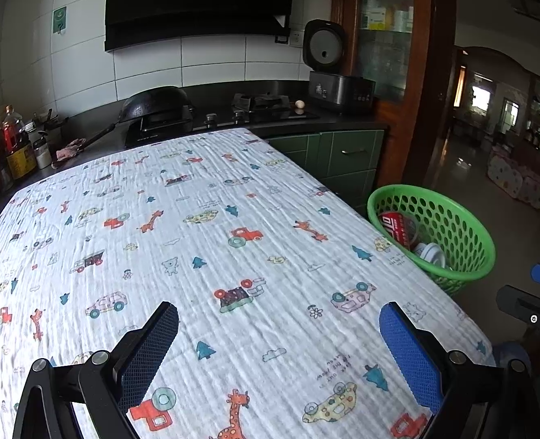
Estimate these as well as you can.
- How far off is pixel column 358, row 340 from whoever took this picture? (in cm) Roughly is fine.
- 20 cm.
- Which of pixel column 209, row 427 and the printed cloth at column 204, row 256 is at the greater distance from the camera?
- The printed cloth at column 204, row 256.
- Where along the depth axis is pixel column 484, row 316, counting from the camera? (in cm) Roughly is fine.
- 98 cm.
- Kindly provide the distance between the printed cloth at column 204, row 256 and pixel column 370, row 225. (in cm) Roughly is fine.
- 23 cm.
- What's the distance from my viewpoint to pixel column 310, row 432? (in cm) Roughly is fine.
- 13 cm.
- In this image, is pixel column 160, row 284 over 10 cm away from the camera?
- Yes.
